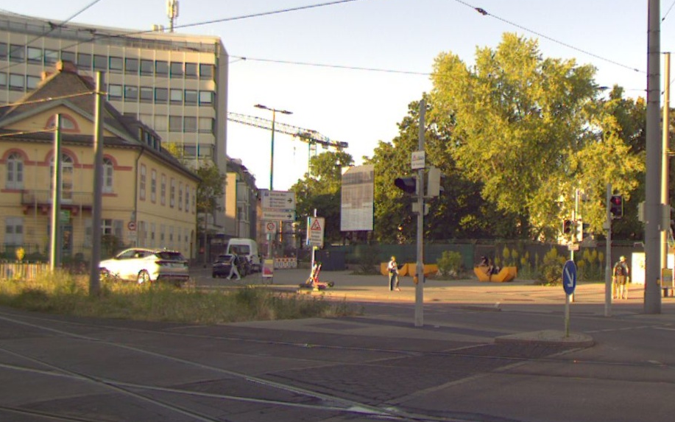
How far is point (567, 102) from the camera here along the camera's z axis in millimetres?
66466

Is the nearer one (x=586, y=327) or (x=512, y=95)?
(x=586, y=327)

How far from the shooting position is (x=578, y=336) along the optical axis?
11.7 meters

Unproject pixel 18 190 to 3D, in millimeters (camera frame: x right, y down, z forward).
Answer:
(-21582, -1284, 52720)

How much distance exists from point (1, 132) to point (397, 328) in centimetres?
4566

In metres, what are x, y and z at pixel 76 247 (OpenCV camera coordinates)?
(-18.11, 2.52, 53.63)

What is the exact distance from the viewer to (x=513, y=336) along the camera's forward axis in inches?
467

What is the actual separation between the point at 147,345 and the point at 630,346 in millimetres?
7701

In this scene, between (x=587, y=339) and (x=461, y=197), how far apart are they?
65.4 meters

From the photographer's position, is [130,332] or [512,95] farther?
[512,95]

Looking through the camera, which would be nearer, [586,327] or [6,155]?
[586,327]

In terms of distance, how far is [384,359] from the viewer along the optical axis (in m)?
10.0

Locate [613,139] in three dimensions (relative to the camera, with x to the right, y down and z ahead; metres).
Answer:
(22.86, -5.70, 57.99)

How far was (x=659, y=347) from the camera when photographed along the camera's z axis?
1093 cm

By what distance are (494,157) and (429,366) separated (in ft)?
192

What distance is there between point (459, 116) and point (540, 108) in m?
7.21

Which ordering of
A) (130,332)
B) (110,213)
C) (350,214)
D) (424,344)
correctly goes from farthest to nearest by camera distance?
(350,214), (110,213), (130,332), (424,344)

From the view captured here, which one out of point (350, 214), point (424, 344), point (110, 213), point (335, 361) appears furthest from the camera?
point (350, 214)

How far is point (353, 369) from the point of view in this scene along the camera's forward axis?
9.22 m

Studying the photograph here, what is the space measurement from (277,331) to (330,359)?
3316mm

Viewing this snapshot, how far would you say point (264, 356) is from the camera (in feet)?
34.1

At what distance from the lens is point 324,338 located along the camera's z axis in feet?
41.0

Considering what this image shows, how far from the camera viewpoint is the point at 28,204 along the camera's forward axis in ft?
174
